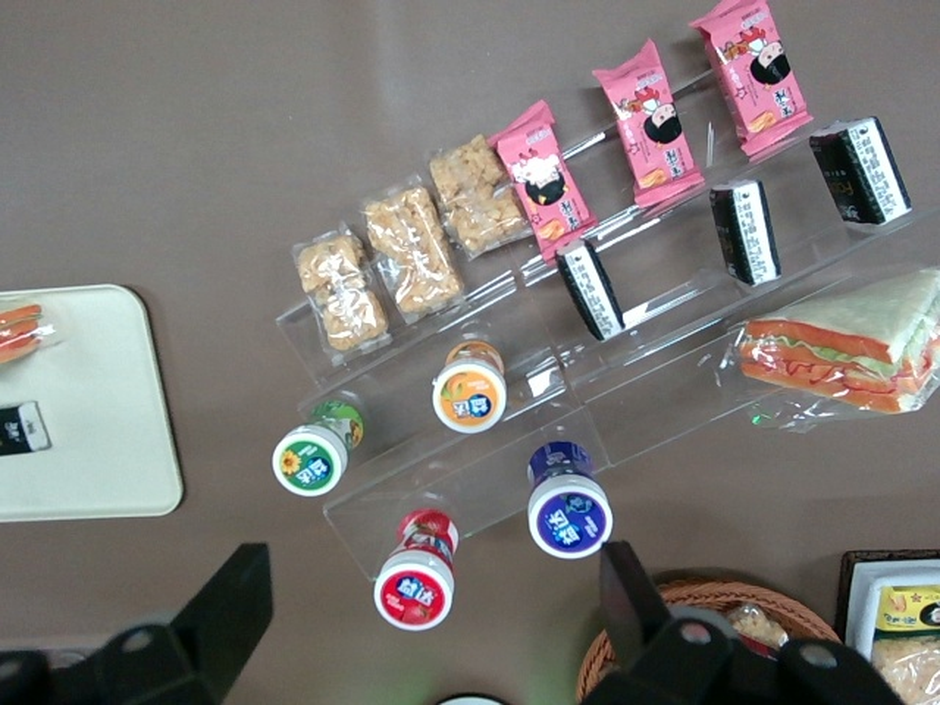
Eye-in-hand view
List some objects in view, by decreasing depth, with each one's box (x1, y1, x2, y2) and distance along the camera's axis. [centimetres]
- white tray: [0, 285, 182, 521]; 62.2 cm
- black and white package: [0, 401, 51, 455]; 60.7 cm
- white tray: [846, 560, 940, 659]; 58.2 cm
- brown wicker basket: [576, 580, 839, 704]; 57.8 cm
- clear bag of crackers: [292, 223, 391, 360]; 52.6 cm
- clear bag of crackers: [363, 176, 464, 323]; 51.9 cm
- clear bag of crackers: [429, 135, 532, 258]; 50.1 cm
- pink snack packet: [488, 101, 596, 263]; 47.4 cm
- pink snack packet: [593, 40, 704, 207]; 46.8 cm
- pink snack packet: [690, 0, 812, 157]; 45.0 cm
- black and white package: [557, 239, 624, 341]; 42.2 cm
- black and white package: [709, 181, 781, 285]; 40.5 cm
- black and white package: [809, 116, 911, 225]; 39.9 cm
- red-labeled white bottle: [373, 508, 458, 632]; 38.8 cm
- blue-labeled white bottle: [527, 441, 612, 560]; 36.9 cm
- wrapped sandwich: [739, 269, 940, 413]; 31.9 cm

